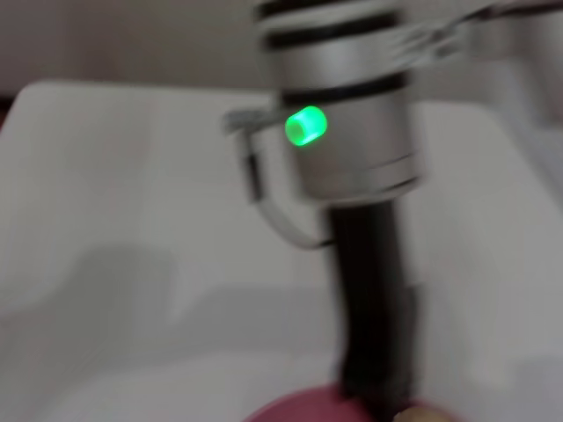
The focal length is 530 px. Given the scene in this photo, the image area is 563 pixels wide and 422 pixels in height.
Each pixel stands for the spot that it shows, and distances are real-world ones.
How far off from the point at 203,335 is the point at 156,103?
30.0cm

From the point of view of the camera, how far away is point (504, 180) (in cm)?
57.4

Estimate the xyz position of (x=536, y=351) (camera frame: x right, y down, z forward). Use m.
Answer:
(0.197, 0.110, 0.427)

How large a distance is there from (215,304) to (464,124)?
0.392 metres

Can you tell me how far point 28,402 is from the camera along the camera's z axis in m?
0.353

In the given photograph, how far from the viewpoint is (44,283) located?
41.6cm

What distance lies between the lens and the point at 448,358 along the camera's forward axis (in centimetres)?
41.2

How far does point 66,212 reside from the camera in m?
0.468

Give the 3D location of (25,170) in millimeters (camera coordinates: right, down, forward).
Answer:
(-242, -39, 498)

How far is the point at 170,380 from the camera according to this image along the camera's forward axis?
37.3 centimetres

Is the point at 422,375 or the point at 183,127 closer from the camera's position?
the point at 422,375

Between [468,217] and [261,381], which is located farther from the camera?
[468,217]

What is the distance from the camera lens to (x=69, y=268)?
427 millimetres

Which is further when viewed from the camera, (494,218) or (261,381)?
(494,218)

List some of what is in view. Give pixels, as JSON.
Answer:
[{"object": "pastry", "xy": [423, 413]}]

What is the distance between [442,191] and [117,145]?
0.332 m

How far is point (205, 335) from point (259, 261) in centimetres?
8.3

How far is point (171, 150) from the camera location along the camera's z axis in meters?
0.539
